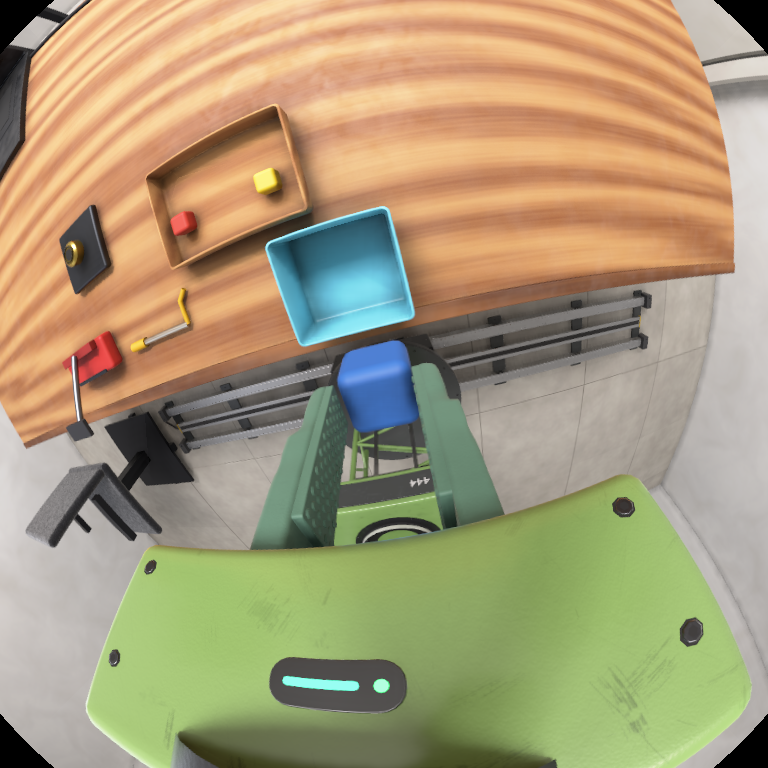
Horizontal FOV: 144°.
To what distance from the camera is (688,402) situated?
144.6 cm

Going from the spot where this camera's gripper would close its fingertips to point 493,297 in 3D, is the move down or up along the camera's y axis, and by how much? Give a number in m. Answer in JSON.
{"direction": "up", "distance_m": 0.124}

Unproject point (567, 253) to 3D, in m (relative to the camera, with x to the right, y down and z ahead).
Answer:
(0.279, -0.199, 0.377)

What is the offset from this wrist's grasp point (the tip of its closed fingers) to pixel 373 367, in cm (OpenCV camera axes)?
(-0.2, -0.7, -1.5)

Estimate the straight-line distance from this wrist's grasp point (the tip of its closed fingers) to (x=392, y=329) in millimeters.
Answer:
296

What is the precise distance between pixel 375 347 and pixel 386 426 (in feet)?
0.13

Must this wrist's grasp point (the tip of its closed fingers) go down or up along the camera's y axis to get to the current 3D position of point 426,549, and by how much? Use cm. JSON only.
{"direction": "down", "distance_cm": 2.6}

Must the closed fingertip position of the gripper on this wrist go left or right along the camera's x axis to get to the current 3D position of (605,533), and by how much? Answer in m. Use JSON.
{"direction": "right", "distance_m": 0.036}

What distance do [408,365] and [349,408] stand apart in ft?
0.11

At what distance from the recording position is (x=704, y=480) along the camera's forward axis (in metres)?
1.31

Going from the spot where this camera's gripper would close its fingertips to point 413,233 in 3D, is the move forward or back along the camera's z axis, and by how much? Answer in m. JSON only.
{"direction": "forward", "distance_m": 0.224}

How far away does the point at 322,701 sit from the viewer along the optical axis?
0.075 feet

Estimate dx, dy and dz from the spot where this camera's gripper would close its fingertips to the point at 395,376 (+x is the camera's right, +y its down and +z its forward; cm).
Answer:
(0.8, -0.3, -1.6)

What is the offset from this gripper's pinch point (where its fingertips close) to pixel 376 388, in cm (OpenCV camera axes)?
(0.0, 0.2, -1.4)

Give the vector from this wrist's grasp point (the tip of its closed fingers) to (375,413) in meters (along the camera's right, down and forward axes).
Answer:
(-0.001, 0.014, -0.008)

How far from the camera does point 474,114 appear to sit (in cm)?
28.4

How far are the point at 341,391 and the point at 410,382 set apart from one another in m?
0.03

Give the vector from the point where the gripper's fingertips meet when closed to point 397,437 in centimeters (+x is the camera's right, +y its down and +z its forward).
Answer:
(5.4, 20.2, 99.1)

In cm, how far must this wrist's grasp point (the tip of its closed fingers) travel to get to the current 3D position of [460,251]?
31.6

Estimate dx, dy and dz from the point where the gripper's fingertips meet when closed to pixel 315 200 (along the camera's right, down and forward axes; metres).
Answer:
(-0.087, -0.241, 0.199)
